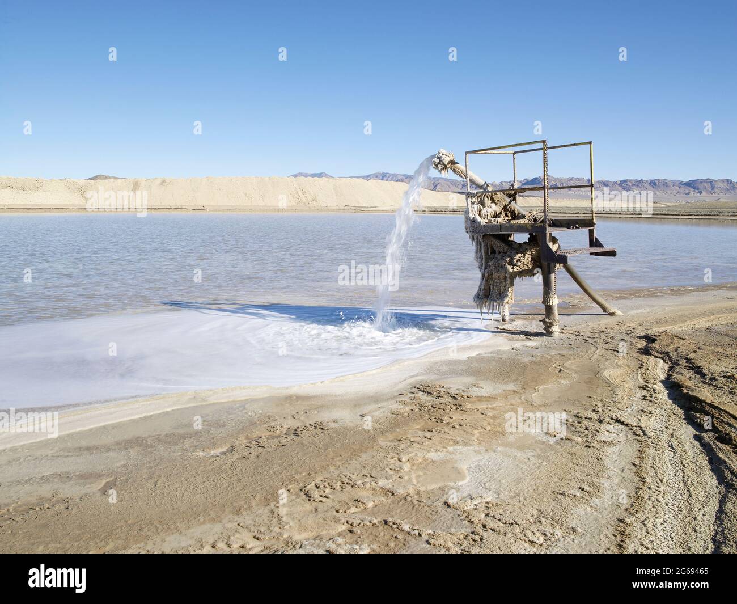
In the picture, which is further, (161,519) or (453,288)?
(453,288)

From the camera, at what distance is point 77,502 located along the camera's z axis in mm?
5164

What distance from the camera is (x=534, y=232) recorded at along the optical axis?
1084 centimetres

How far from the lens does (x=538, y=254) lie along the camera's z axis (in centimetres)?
1127

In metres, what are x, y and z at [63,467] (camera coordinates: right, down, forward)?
(-3.04, 1.65, 5.92)

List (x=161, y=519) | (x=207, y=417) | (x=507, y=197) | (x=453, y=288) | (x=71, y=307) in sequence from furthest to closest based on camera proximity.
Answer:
(x=453, y=288) → (x=71, y=307) → (x=507, y=197) → (x=207, y=417) → (x=161, y=519)

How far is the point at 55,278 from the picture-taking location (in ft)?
61.8

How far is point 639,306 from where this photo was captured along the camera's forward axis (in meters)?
14.6

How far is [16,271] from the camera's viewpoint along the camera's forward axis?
20.1 metres

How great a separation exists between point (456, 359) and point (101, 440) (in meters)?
5.53

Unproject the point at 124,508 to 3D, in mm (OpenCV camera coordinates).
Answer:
(-2076, 1756, 5051)

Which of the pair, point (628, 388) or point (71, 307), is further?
point (71, 307)

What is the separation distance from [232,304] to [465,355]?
24.0 ft

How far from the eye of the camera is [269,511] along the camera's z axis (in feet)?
16.3

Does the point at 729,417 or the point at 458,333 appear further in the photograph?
the point at 458,333

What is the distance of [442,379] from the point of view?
877cm

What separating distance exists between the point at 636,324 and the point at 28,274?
712 inches

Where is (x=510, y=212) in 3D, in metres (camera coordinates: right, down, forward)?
(2.87, -1.80, 12.00)

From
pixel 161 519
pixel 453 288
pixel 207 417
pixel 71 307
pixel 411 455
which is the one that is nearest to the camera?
pixel 161 519

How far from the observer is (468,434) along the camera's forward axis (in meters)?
6.63

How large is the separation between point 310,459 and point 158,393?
3283 millimetres

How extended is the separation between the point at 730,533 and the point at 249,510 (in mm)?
3768

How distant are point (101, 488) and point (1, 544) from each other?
1.01 metres
